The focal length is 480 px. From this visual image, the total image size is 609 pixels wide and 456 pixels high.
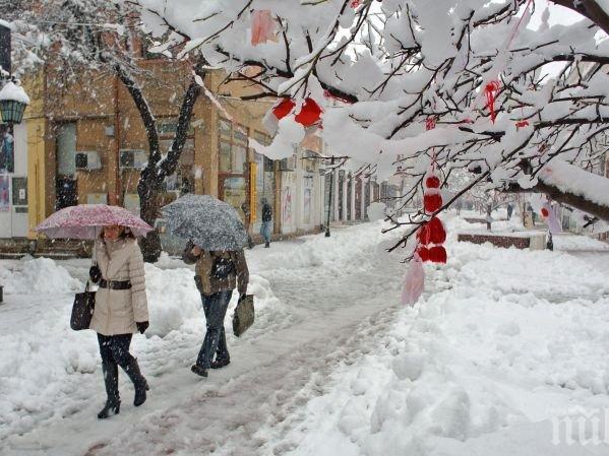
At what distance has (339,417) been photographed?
458 cm

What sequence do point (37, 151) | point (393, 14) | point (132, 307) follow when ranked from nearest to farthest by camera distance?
point (393, 14) < point (132, 307) < point (37, 151)

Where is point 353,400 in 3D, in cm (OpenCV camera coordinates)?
(49, 173, 480)

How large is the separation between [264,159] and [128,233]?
18.3 metres

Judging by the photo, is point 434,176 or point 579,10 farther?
point 434,176

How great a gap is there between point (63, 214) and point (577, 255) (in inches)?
685

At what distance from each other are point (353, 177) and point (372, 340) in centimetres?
448

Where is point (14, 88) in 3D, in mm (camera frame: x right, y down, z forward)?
(-4718, -2268, 7780)

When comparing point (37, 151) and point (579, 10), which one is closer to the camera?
point (579, 10)

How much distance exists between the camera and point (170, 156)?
43.2 ft

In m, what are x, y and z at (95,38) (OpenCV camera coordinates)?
(-5.18, -4.70, 11.83)

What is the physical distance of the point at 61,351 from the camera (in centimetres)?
616

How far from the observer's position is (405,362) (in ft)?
17.3

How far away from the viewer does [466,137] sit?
2160 mm

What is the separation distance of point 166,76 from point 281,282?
9.14 metres

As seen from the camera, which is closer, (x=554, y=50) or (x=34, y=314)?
(x=554, y=50)

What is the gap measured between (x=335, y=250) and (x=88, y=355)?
12.8 metres

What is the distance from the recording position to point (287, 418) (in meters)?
4.76

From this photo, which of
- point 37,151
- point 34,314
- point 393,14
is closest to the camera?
point 393,14

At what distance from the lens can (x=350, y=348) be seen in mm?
7007

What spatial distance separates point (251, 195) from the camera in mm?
20520

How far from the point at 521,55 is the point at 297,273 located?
38.5ft

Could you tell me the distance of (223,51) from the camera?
2.37 m
